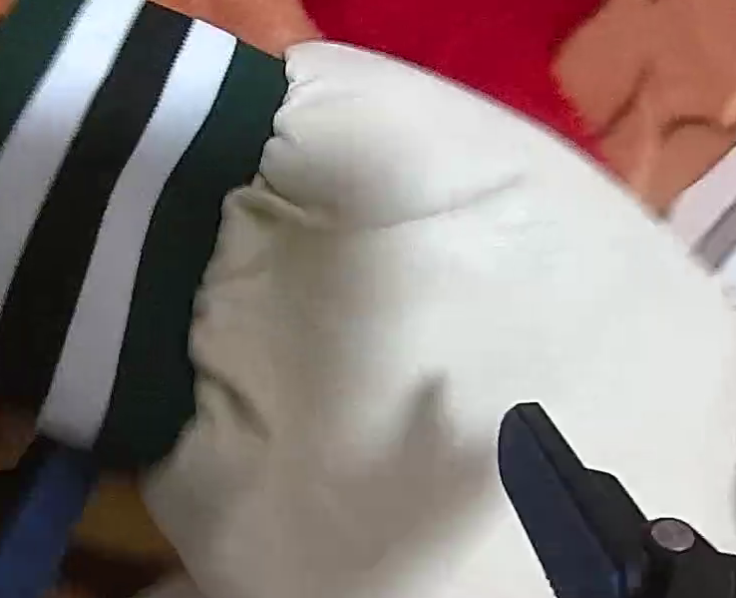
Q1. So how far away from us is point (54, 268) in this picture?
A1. ~95 mm.

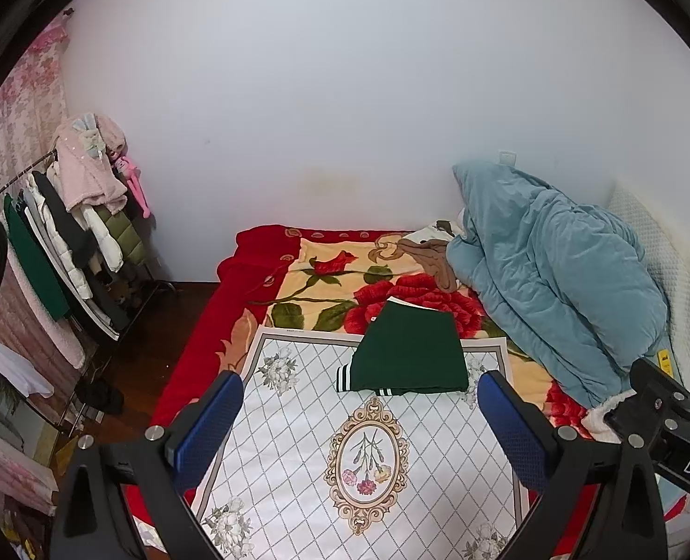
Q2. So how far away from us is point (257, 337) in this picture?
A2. ~838 mm.

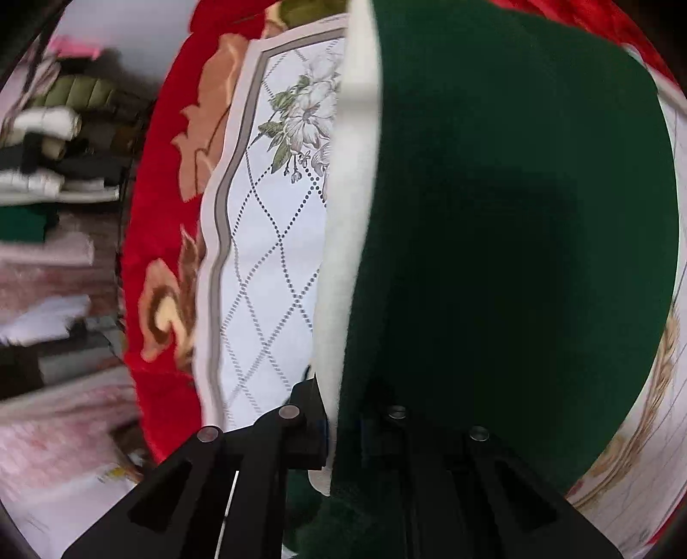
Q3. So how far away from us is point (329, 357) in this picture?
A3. ~81 mm.

